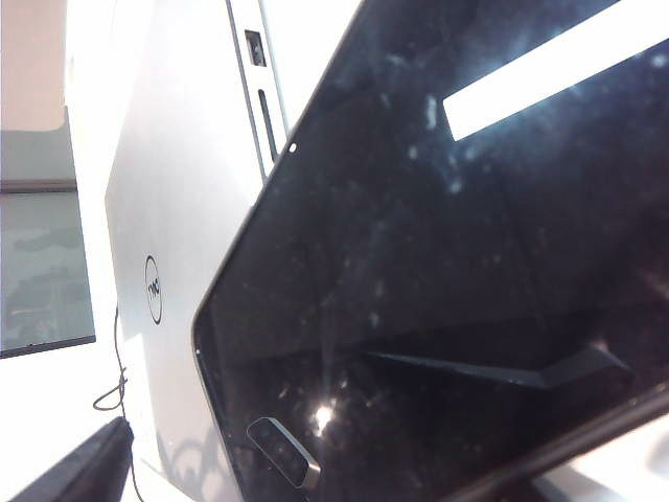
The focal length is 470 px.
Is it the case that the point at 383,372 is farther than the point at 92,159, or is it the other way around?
the point at 92,159

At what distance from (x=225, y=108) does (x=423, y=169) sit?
0.094 meters

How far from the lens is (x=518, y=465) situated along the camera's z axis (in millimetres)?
71

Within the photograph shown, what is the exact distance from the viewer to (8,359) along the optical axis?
2.485m

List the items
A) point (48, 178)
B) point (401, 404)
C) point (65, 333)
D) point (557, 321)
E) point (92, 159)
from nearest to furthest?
point (557, 321) → point (401, 404) → point (92, 159) → point (65, 333) → point (48, 178)

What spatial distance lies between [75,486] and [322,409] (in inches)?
1.96

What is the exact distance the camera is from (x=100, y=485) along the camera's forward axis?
8.1cm

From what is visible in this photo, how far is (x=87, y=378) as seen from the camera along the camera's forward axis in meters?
2.559

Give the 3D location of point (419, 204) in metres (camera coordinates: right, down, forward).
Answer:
(0.014, -0.008, 0.083)

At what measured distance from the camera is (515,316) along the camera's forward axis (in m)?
0.070

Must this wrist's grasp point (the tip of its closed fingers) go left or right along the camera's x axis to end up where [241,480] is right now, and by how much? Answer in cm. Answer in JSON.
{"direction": "left", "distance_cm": 2.0}

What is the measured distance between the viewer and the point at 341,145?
0.321 feet

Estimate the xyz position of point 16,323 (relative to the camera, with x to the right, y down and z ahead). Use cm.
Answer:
(-187.2, 42.9, 275.1)

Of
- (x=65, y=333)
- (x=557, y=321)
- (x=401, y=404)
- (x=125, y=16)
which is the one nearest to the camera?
(x=557, y=321)

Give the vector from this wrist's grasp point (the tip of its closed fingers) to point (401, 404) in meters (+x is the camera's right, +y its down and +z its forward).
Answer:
(0.020, -0.008, -0.007)

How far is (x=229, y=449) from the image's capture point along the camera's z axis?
0.147 meters

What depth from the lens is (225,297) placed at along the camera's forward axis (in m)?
0.144

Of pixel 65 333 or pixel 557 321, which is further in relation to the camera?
pixel 65 333

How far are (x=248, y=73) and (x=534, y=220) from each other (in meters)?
0.116

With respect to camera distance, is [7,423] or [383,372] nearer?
[383,372]

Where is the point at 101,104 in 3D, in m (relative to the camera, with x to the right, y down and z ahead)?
(-0.263, -0.160, 0.527)

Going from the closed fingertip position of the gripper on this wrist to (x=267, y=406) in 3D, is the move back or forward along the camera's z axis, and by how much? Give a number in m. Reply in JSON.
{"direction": "forward", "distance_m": 0.031}

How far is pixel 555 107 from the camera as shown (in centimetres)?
6.4

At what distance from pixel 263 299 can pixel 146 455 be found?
29.6cm

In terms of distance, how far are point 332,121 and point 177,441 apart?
0.228 metres

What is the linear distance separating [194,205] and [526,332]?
15.3 cm

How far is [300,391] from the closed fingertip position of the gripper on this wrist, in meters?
0.019
